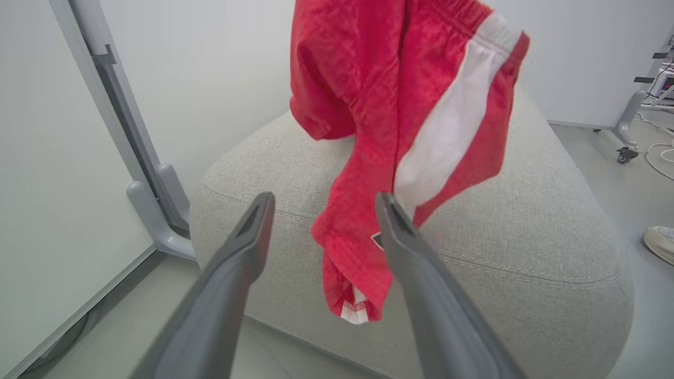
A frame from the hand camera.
Q1. Not the pixel distance, the real one: how far is the point at (576,259) from the point at (619,130) (centimeters)? Digits only.
A1. 126.2

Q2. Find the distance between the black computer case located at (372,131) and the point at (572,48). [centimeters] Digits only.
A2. No black computer case visible.

Q3. Estimate depth: the point at (148,82). [centimeters] Digits only.
A3. 53.8

